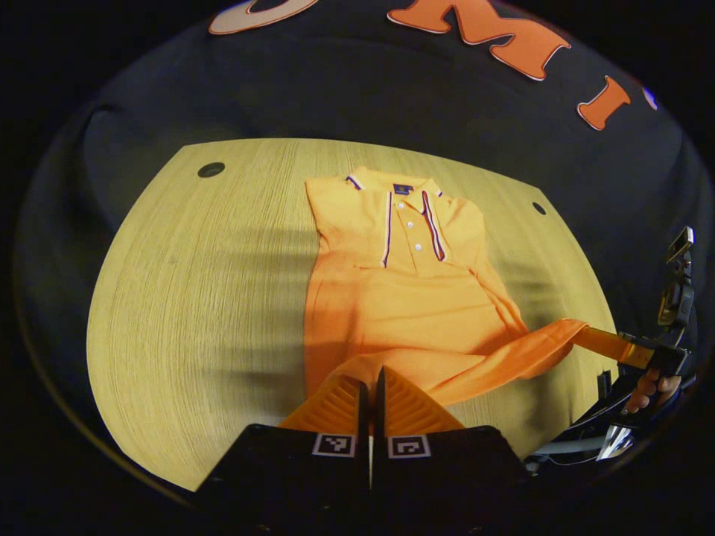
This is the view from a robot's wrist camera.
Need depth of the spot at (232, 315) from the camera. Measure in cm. 24.4 centimeters
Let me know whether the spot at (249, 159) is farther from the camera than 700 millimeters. no
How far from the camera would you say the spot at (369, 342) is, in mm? 251 millimeters
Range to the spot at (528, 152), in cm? 47.4 centimeters
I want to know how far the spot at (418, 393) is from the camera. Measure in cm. 10.8 centimeters
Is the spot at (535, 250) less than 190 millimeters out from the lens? no
